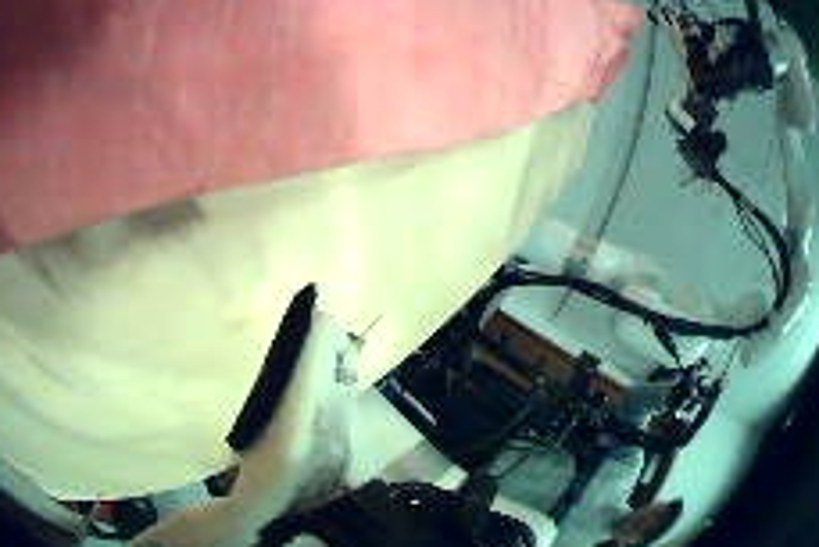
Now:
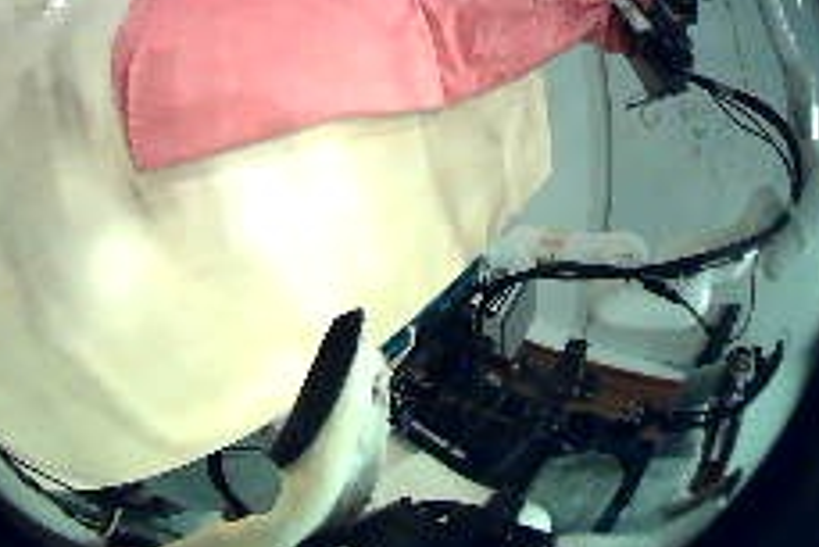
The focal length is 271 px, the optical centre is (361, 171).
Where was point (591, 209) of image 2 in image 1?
[595, 205]
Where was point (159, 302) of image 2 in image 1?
[177, 364]
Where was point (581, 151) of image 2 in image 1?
[602, 147]
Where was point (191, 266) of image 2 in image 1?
[229, 316]
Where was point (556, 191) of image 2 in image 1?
[566, 178]
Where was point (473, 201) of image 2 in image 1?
[532, 195]
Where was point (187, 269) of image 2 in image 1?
[223, 321]
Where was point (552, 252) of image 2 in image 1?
[583, 256]
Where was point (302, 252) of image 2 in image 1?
[384, 271]
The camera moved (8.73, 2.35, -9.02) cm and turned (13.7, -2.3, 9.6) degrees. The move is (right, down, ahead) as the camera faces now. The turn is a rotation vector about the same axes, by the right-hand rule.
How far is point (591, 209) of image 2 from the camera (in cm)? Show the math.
In image 1: (595, 205)
Lens distortion: too large to triangulate
Depth by eye: about 98.2 cm
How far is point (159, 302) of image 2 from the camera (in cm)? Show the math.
In image 1: (177, 364)
Lens distortion: too large to triangulate
Depth by eye: about 15.9 cm
